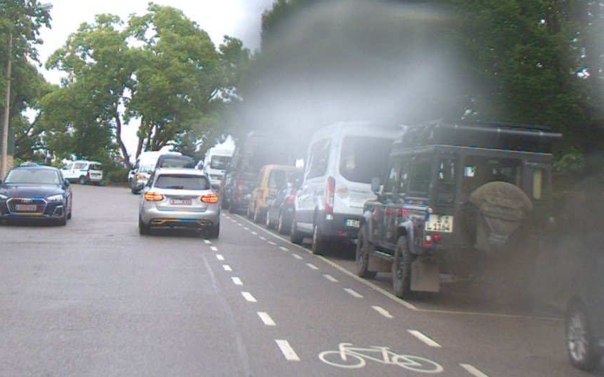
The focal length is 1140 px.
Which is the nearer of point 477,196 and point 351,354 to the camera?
point 351,354

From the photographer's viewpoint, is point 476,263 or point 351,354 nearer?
point 351,354

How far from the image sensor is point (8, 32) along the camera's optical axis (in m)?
53.4

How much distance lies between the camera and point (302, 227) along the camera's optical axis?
2470 centimetres

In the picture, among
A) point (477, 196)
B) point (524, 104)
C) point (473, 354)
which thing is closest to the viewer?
point (473, 354)

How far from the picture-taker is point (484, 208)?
1395 centimetres

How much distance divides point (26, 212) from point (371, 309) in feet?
53.0

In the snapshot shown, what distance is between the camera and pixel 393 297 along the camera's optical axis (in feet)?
48.6

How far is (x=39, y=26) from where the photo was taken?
54.8m

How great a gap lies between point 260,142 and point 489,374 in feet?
103

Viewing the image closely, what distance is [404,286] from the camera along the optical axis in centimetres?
1496

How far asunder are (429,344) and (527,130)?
4.27m

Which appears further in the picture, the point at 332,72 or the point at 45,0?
the point at 45,0

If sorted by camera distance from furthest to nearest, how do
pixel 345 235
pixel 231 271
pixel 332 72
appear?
pixel 332 72, pixel 345 235, pixel 231 271

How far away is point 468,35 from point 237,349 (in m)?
8.54

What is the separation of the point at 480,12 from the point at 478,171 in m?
4.14

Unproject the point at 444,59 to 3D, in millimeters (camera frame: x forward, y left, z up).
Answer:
(16201, -1995, 1724)

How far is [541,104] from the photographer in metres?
16.3

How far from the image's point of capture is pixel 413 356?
10.1 metres

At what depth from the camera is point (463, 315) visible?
13.4m

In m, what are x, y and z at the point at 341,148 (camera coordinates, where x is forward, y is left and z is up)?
(21.37, -0.72, 0.71)

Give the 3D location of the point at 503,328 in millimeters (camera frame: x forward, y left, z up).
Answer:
(12390, -2140, -1420)

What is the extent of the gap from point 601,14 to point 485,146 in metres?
4.30
